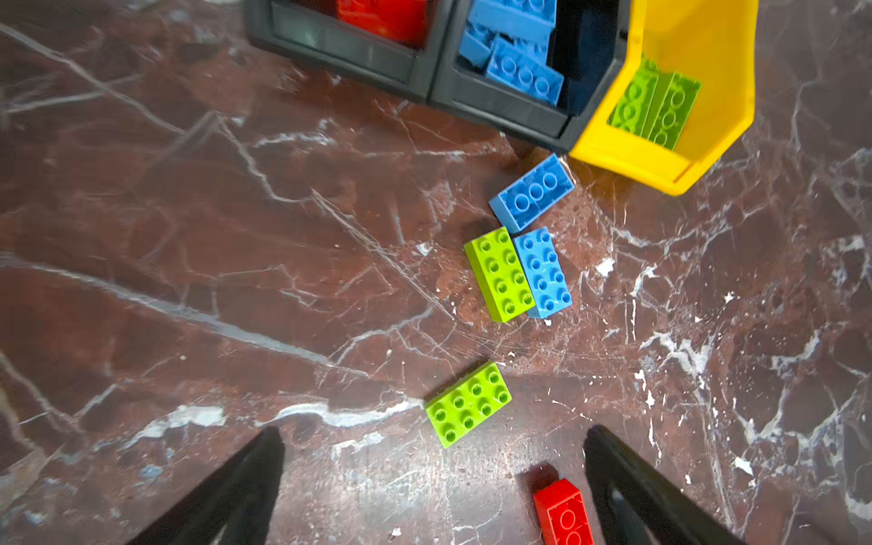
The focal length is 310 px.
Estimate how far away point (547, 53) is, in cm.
27.9
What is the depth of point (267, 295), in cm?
21.2
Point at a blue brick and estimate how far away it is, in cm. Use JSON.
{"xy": [543, 272], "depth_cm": 24.6}
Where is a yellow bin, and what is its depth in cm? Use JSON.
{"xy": [708, 57], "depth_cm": 26.7}
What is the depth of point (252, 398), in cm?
20.4
